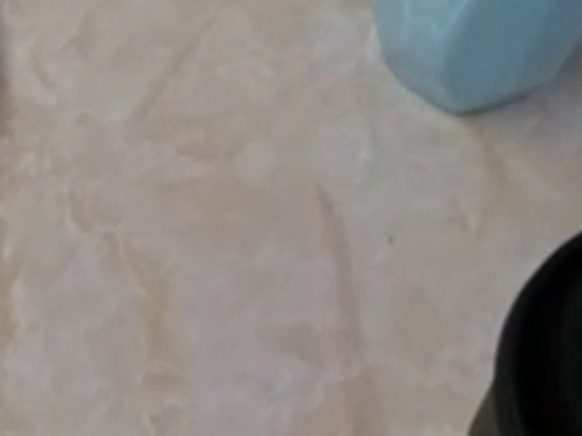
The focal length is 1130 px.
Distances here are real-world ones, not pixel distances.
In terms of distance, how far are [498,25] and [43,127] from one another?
15.7 centimetres

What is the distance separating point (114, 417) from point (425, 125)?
15.0cm

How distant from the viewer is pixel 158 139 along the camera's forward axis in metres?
0.389

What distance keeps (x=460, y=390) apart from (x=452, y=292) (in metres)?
0.034

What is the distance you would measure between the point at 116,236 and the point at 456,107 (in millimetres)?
127

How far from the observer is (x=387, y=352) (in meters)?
0.363

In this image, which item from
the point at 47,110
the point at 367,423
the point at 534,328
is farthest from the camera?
the point at 47,110

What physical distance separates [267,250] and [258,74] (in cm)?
6.9

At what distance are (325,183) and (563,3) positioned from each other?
0.338 ft

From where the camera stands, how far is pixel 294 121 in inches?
15.64

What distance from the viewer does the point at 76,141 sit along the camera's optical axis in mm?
386

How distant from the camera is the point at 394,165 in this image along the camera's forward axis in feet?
1.291

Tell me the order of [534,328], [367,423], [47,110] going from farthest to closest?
[47,110], [367,423], [534,328]

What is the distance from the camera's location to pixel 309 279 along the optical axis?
0.371 m

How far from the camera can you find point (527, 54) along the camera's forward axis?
0.356 metres

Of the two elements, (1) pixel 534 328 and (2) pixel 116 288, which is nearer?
(1) pixel 534 328

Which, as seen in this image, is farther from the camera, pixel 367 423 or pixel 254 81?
pixel 254 81

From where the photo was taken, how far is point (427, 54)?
0.370m

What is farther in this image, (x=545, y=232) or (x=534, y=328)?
(x=545, y=232)

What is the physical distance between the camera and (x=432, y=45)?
0.364m

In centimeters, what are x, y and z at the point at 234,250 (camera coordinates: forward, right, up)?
(37.3, -1.9, -1.1)

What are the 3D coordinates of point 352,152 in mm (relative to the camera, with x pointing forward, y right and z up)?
(394, 21, 23)

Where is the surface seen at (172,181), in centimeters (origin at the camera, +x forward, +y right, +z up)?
(38.2, -4.0, 1.2)
